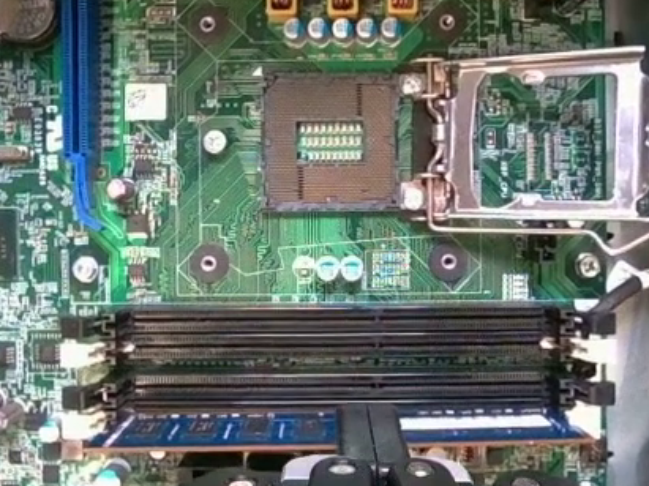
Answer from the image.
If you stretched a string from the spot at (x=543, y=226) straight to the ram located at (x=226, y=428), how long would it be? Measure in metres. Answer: 0.11 m.
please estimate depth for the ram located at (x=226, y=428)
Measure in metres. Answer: 0.18 m.
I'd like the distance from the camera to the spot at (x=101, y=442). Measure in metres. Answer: 0.18 m.
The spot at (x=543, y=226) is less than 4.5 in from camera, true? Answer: No.
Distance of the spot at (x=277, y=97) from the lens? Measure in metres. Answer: 0.19 m.
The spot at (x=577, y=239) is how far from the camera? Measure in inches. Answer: 8 in.
